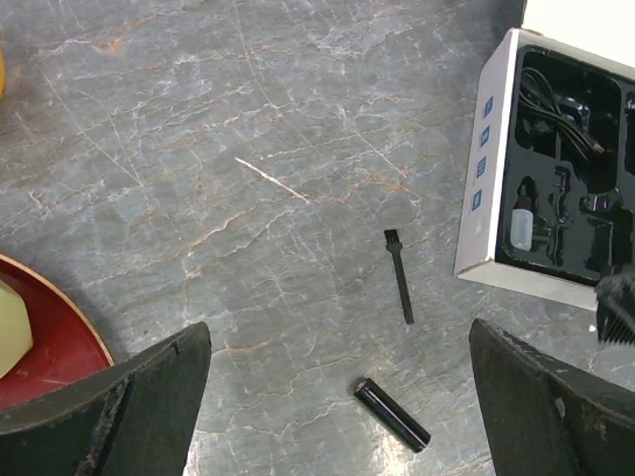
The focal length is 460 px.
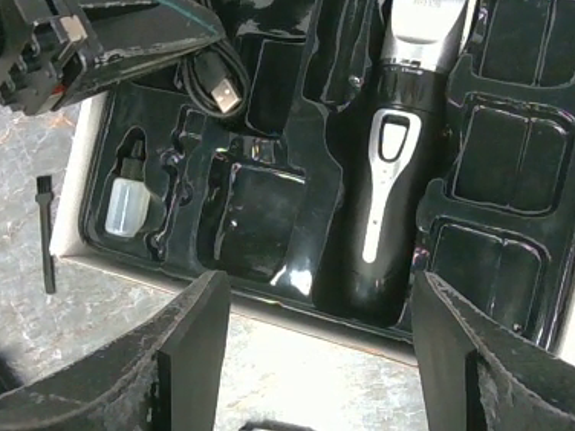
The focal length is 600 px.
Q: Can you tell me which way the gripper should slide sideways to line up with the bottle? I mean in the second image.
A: left
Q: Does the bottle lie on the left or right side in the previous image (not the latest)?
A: right
